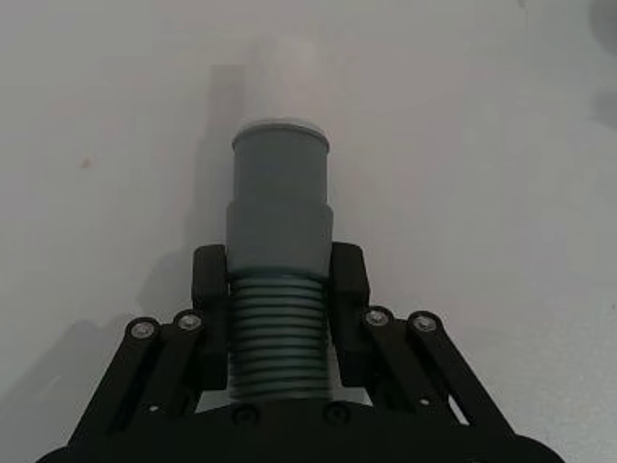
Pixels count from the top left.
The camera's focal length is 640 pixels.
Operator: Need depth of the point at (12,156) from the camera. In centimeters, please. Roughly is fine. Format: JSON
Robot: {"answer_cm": 18}
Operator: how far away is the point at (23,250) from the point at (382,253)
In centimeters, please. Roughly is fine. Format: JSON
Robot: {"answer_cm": 10}
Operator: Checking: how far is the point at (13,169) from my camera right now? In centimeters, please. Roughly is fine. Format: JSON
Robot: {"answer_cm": 17}
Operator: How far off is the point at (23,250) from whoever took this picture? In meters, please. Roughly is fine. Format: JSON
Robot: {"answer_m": 0.17}
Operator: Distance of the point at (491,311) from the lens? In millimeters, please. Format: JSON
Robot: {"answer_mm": 174}
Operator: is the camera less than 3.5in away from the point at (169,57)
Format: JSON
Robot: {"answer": false}
